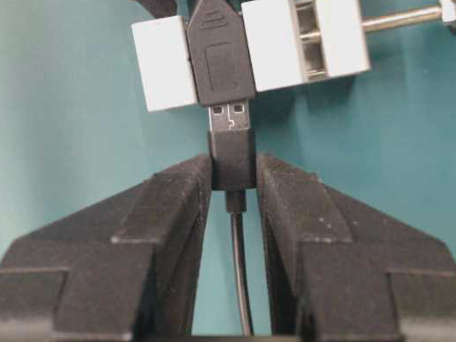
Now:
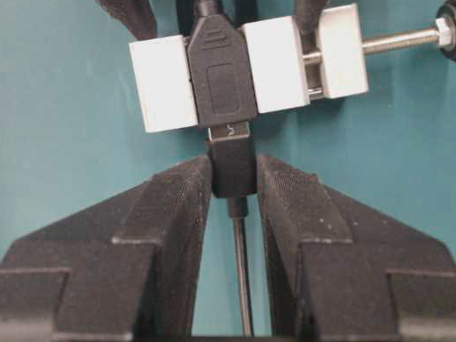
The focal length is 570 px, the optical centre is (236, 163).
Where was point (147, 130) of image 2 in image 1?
[149, 109]
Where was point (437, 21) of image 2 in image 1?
out of view
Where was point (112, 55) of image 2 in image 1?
[125, 41]
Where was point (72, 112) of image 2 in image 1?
[90, 95]
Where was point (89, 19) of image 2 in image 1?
[103, 8]
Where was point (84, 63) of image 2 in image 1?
[100, 49]
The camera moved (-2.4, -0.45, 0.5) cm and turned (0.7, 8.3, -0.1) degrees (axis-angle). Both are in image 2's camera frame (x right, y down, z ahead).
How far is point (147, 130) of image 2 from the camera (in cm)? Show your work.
In image 1: (149, 109)
Lens distortion: small
Without the rotation = (149, 109) rotated by (-0.7, -8.3, 0.1) degrees = (62, 114)
Disparity in x = 62 − 147 = -85 px
Pixels from centre = 62 − 236 = -174 px
Depth = (focal length × move right − pixels from centre × move ahead) ÷ disparity = (570 × (-2.4) − (-174) × 0.5) ÷ (-85) = (-1368 − (-87)) ÷ (-85) = -1281 ÷ (-85) = 15.1 cm
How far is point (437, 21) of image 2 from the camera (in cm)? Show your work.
In image 1: out of view, so can't triangulate
Depth ≈ 16.1 cm
